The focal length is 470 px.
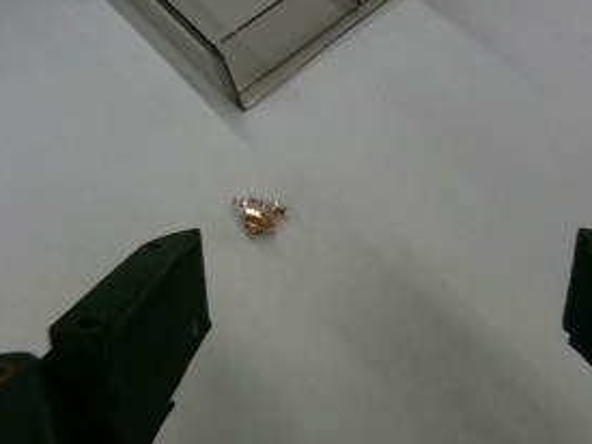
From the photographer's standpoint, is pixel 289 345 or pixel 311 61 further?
pixel 311 61

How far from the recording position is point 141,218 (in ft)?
0.532

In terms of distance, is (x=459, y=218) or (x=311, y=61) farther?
(x=311, y=61)

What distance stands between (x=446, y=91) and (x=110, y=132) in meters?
0.124

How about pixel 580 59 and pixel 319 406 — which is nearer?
pixel 319 406

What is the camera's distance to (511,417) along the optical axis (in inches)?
4.99

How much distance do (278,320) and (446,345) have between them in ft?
0.168

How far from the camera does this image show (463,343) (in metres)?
0.136

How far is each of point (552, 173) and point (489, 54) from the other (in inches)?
2.13

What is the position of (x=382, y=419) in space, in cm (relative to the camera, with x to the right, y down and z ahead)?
(2.5, 5.6, 13.1)

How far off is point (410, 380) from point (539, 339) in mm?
41

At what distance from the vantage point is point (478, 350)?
5.29 inches

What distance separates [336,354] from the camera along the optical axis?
139mm

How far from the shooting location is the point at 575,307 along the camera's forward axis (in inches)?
3.28

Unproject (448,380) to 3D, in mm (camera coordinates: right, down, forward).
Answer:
(45, 46, 132)

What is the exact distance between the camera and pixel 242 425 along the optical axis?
13.4 cm

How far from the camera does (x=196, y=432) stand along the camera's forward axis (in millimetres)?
135
